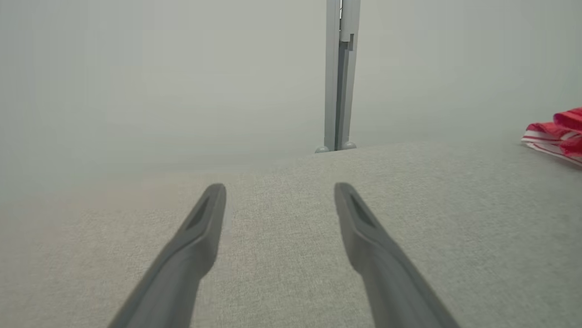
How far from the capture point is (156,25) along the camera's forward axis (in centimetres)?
51.5

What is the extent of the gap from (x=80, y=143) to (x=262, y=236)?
56.0 centimetres

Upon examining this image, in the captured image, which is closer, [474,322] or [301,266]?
[474,322]

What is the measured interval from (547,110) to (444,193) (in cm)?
79.1

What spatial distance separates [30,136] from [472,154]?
2.684 ft

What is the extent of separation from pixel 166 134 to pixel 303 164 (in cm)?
38.8

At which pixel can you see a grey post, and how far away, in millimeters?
[341,53], 621 millimeters

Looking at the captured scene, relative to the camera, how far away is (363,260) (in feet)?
0.251

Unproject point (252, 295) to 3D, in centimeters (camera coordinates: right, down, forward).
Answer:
(-2.7, 9.4, 19.1)

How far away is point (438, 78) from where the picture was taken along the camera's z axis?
0.676 metres

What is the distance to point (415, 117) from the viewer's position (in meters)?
0.716

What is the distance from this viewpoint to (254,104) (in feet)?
2.028

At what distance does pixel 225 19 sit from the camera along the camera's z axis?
0.535 m

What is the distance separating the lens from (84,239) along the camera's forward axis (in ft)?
0.845

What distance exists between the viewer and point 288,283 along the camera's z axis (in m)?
0.198

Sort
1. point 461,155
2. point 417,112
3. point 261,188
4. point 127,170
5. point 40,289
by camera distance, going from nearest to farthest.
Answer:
point 40,289
point 261,188
point 461,155
point 127,170
point 417,112

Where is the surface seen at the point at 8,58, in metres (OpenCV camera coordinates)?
(-0.532, -0.199, 0.483)

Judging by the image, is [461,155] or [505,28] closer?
[461,155]
